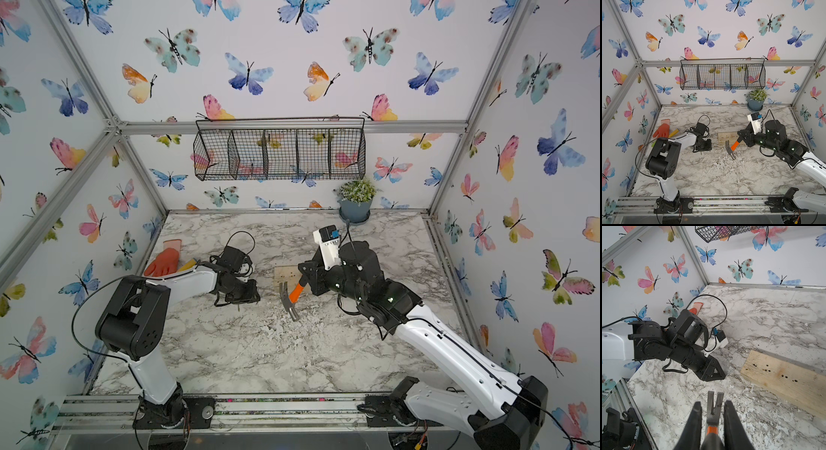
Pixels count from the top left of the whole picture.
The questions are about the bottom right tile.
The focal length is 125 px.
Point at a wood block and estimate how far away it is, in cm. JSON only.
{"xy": [787, 379], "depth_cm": 31.1}
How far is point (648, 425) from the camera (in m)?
0.45
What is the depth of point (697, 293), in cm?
85.0
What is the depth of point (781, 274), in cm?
54.1
